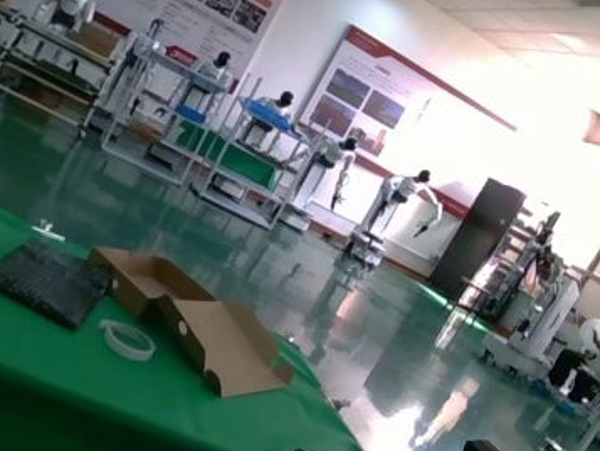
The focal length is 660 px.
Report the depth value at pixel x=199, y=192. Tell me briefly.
22.5 feet.
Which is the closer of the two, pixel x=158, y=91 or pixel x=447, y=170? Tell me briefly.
Pixel x=158, y=91, it seems.
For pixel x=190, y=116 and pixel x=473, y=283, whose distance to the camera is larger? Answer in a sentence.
Pixel x=473, y=283 is more distant.
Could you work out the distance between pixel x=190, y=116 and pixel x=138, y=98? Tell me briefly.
Best guess: 2.0 feet.
